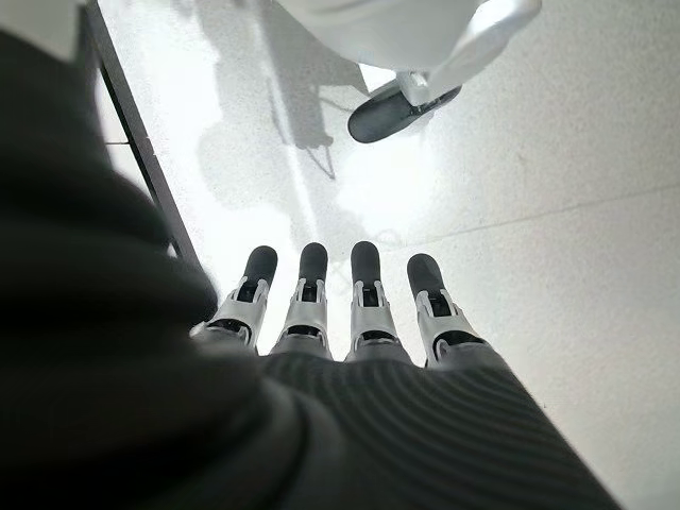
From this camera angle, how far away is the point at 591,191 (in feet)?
1.668

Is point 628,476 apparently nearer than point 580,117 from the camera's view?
No

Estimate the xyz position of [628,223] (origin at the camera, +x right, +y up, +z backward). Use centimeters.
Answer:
(52.0, 5.6, -51.4)

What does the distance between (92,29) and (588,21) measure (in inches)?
29.54

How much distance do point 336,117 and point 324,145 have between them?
0.157 ft

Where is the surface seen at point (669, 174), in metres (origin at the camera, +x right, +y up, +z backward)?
(0.562, 0.131, -0.481)

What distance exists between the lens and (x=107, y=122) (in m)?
0.465

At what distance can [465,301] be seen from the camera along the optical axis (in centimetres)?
60.0

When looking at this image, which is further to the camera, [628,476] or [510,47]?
[628,476]

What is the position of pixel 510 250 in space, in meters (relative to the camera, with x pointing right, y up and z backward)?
(0.348, 0.013, -0.558)

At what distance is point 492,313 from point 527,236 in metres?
0.156

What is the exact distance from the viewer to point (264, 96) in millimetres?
535

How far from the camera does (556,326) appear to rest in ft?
1.928

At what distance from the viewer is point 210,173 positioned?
59.3 centimetres

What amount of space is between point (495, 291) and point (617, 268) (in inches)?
7.78

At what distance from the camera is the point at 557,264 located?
1.812 feet

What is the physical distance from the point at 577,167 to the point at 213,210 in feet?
2.072

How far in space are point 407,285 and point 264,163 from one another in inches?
14.03

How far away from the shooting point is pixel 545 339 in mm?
599

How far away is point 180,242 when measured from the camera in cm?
61.1
